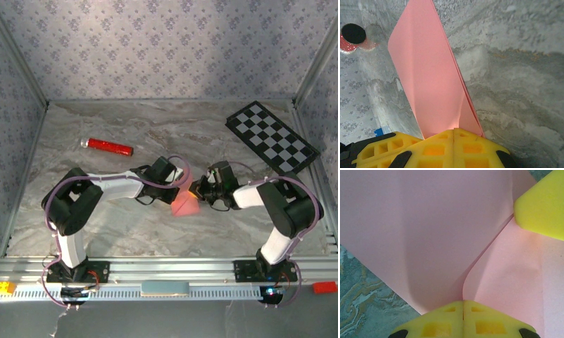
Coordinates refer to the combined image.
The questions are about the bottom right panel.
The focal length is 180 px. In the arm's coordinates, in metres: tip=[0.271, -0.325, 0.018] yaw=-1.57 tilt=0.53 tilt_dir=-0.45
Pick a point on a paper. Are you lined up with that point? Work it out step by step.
Paper: at (425, 216)
Going straight down, the gripper lands at: (460, 309)
Error right in the picture ≈ -0.018 m
Error up in the picture ≈ 0.049 m
Picture right, in the arm's axes = (cos(yaw), sin(yaw)) = (cos(-1.57), sin(-1.57)) = (0.001, -1.000)
Picture up, in the arm's axes = (-sin(yaw), cos(yaw)) = (1.000, 0.001)
Move = error right × picture right + error up × picture up = -0.018 × (0.001, -1.000) + 0.049 × (1.000, 0.001) = (0.049, 0.018) m
Target = tip + move = (0.271, -0.325) + (0.049, 0.018) = (0.320, -0.307) m
Length of the move = √(0.049² + 0.018²) = 0.052 m
Lined up (within 0.02 m)? 0.052 ≥ 0.02, so no
